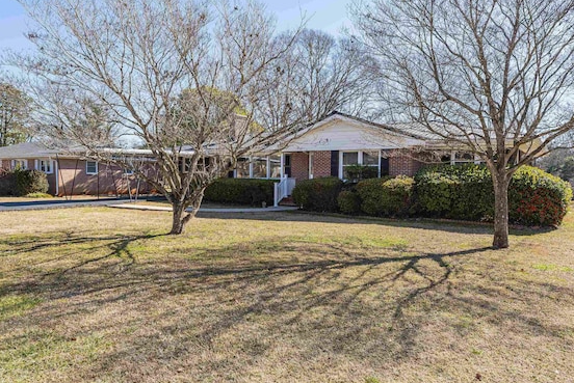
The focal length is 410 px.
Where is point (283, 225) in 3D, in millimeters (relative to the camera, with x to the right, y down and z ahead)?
(-94, 943, 11399)

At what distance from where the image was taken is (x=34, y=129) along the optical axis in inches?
308

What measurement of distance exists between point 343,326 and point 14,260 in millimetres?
5773

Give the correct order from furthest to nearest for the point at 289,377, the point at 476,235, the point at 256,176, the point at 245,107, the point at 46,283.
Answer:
the point at 256,176 → the point at 476,235 → the point at 245,107 → the point at 46,283 → the point at 289,377

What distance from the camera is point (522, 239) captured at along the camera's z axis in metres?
9.39

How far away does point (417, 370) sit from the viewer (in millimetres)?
3191

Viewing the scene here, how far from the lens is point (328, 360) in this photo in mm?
3351

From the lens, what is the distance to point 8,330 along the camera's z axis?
3.95m

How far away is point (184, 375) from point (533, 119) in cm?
774

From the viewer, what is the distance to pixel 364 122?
48.3ft

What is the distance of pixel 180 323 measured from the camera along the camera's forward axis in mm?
4155

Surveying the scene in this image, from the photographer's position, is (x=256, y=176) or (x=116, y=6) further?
(x=256, y=176)

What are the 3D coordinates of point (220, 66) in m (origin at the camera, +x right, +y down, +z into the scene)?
(-1.23, -2.34, 7.81)

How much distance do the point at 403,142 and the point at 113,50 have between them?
29.8 feet

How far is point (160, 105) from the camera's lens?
7846 mm

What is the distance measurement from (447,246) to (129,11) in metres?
7.42

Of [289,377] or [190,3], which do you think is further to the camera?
[190,3]

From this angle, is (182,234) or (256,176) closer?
(182,234)

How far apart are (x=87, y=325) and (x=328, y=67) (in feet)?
64.2

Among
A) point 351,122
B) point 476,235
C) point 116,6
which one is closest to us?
point 116,6

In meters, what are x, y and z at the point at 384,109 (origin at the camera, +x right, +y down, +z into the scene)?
(2.17, -1.83, 9.16)

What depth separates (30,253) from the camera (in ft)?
24.4

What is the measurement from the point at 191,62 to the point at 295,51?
613 centimetres
